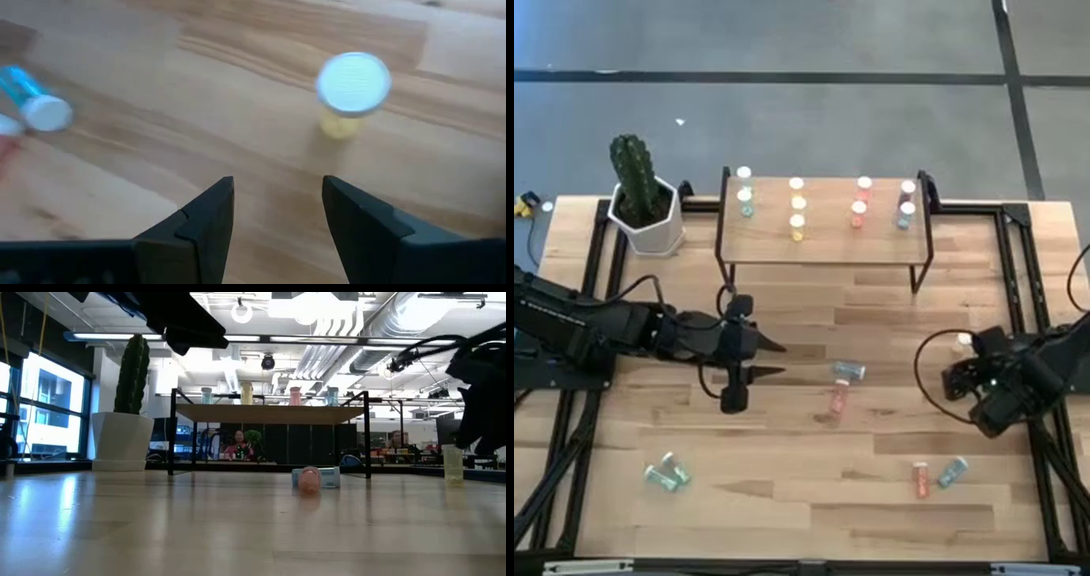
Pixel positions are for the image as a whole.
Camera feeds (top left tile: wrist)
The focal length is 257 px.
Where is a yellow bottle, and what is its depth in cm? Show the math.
Pixel: (353, 87)
Edges: (321, 67), (370, 113)
Apparent span = sqrt((370 - 321)^2 + (113 - 67)^2) = 67 px
Physical span ≈ 2.7 cm
Depth = focal length * physical span / apparent span = 257 * 2.7 / 67 = 10.4 cm
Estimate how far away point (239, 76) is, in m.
0.182
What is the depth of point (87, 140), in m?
0.195
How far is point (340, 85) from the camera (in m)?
0.102
